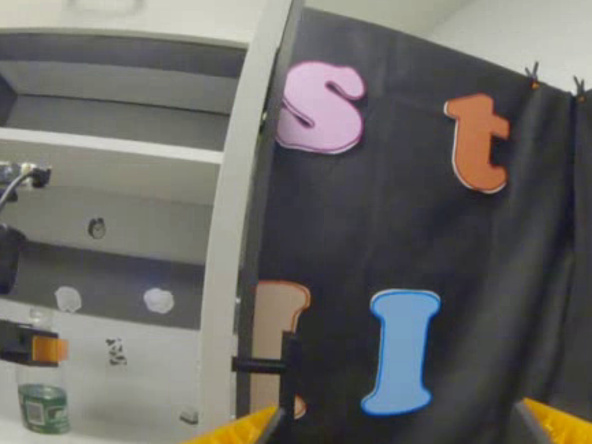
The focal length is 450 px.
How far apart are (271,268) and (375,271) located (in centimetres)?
19.4

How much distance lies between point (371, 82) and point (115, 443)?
2.994 feet

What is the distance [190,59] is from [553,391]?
3.247 ft

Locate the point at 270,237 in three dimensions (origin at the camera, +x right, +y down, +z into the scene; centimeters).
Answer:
(-4.8, 3.1, 78.8)

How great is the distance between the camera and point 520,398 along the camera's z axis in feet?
2.554

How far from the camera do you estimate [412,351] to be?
78.8cm

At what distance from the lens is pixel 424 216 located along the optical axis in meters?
0.823

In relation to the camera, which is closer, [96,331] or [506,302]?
[96,331]

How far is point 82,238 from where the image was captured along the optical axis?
0.644m

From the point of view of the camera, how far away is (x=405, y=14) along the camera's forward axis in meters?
2.131

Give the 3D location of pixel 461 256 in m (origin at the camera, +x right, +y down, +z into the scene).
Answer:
(0.332, 0.079, 0.831)

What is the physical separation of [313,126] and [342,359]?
1.654ft

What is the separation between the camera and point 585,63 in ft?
3.441

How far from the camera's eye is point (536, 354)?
79.4 centimetres

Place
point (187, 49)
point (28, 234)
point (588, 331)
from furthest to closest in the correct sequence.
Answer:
point (588, 331) → point (28, 234) → point (187, 49)

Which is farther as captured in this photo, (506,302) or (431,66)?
(431,66)

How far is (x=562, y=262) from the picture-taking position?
0.831 meters

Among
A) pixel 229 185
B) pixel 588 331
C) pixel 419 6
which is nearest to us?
pixel 229 185

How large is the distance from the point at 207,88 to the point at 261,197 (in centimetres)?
25.9

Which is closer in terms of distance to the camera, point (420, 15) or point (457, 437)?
point (457, 437)

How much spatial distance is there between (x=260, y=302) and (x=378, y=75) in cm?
58.2

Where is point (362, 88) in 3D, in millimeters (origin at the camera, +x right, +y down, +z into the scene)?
(130, -317, 863)

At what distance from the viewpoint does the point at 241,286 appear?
396 millimetres
